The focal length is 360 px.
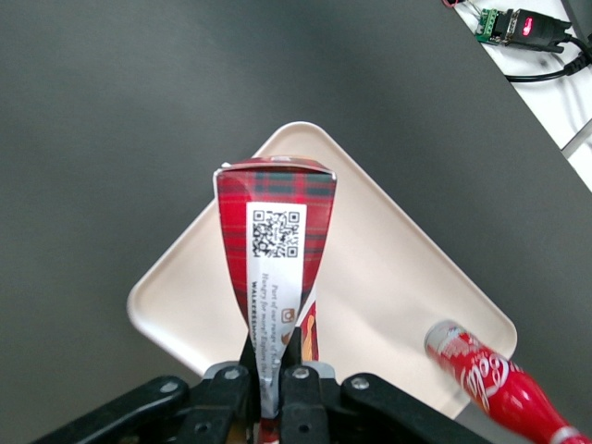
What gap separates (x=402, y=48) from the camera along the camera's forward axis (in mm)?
357

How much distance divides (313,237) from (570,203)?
1.403 ft

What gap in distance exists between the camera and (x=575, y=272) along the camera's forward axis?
42.9 centimetres

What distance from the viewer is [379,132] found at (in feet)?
1.20

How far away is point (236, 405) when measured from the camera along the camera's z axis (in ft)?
0.32

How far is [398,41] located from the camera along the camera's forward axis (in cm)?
35.6

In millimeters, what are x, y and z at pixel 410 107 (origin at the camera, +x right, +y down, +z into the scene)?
(115, -122, 368)

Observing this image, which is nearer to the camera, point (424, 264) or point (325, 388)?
point (325, 388)

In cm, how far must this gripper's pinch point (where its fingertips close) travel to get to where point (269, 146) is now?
22.5

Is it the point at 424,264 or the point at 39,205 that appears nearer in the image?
the point at 39,205

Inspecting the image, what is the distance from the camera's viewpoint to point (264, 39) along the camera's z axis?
0.34 m

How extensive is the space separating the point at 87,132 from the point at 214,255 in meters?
0.16

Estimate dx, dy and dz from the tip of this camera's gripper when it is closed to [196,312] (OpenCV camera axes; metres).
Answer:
(-0.092, 0.034, 0.200)

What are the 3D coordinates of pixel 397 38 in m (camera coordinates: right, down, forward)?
(0.098, -0.188, 0.355)

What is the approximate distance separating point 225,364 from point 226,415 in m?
0.04

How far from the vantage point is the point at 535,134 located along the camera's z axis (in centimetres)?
39.4

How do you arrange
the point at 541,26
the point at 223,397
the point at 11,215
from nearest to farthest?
1. the point at 223,397
2. the point at 11,215
3. the point at 541,26

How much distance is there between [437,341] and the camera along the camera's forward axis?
38.9 cm

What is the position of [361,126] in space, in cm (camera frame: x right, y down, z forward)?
(6.3, -10.2, 36.2)

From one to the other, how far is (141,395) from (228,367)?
0.03 m

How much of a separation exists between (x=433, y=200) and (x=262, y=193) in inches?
12.28

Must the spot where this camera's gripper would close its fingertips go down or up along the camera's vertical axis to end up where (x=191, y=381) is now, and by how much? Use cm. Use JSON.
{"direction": "down", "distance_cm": 11.0}

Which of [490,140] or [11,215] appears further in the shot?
[490,140]

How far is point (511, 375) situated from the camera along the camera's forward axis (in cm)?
30.7

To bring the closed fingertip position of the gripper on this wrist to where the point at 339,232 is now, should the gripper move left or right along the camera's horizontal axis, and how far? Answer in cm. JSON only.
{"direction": "right", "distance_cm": 5.4}

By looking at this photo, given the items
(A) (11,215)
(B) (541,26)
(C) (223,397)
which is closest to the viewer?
(C) (223,397)

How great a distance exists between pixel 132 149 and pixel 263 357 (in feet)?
0.92
